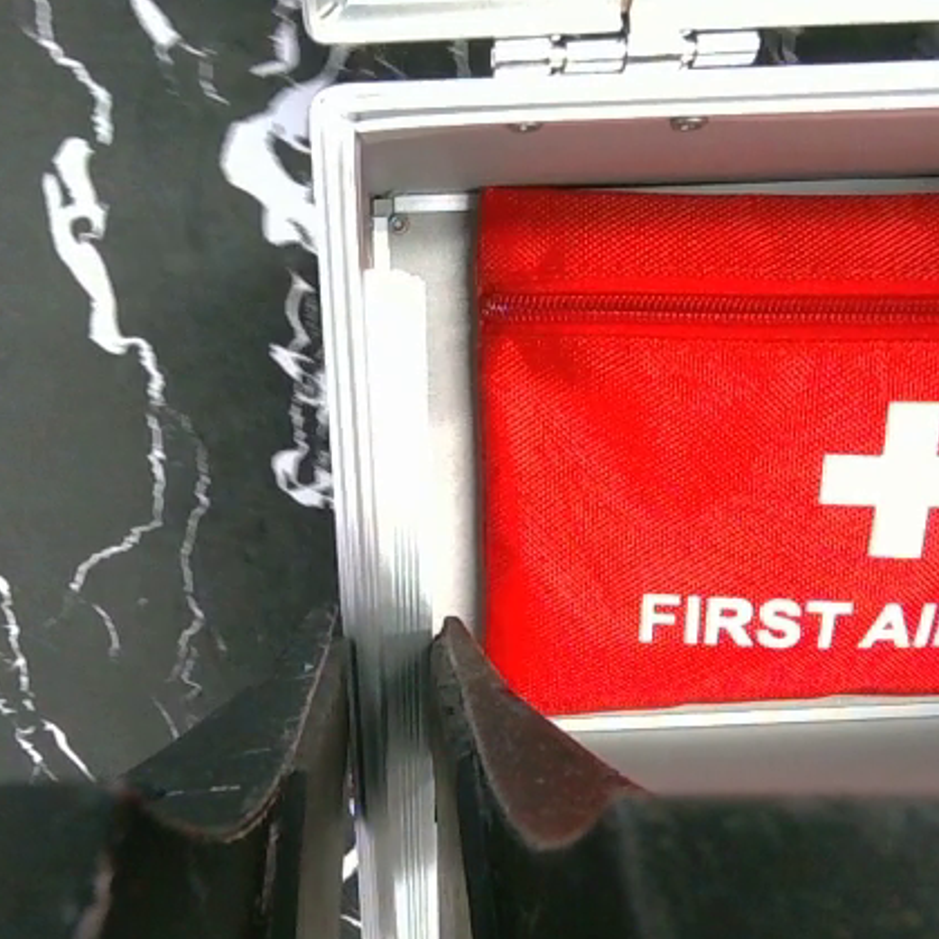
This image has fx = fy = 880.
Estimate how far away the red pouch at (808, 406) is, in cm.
21.5
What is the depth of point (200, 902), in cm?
4.8
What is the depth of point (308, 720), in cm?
9.7
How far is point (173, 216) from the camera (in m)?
0.220
